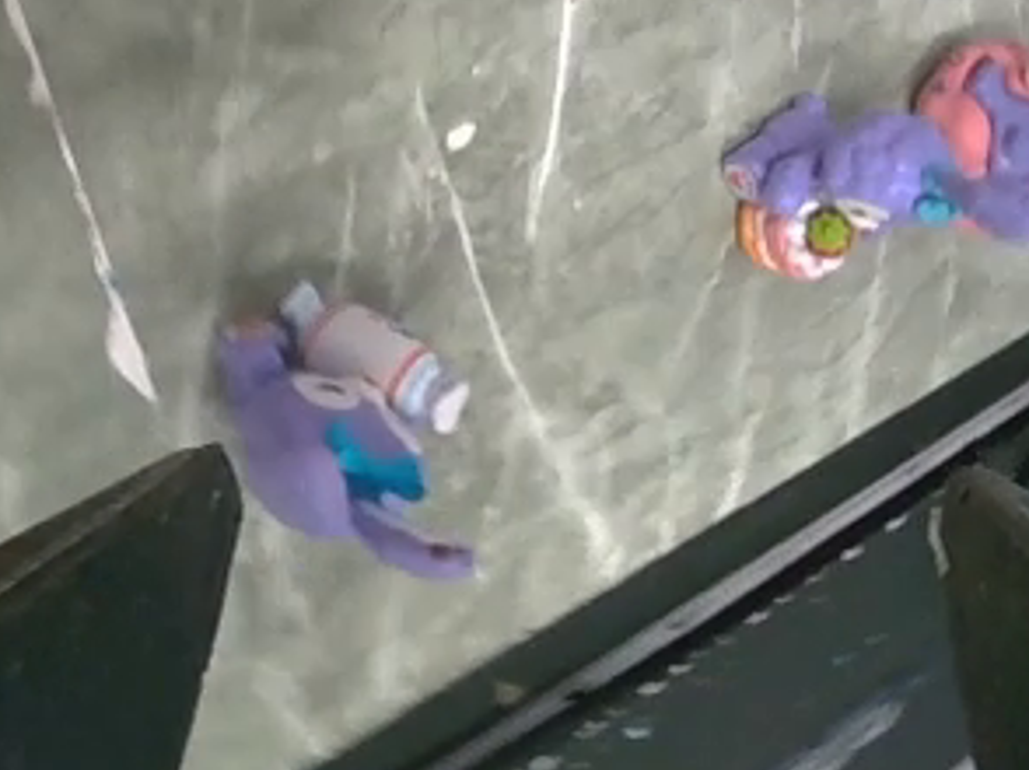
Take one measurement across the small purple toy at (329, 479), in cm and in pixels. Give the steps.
Real size ~ 3.0 cm
Opposite edges: (295, 531), (383, 400)
Size in the image = sqrt((383 - 295)**2 + (531 - 400)**2) = 158 px
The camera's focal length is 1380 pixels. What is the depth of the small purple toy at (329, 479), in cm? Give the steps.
Depth = focal length * real size / size in the image = 1380 * 3.0 / 158 = 26.2 cm
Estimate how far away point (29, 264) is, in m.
0.26
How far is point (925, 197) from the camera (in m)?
0.33
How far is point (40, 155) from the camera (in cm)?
26.0
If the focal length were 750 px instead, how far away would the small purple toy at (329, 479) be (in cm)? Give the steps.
Depth = focal length * real size / size in the image = 750 * 3.0 / 158 = 14.2 cm
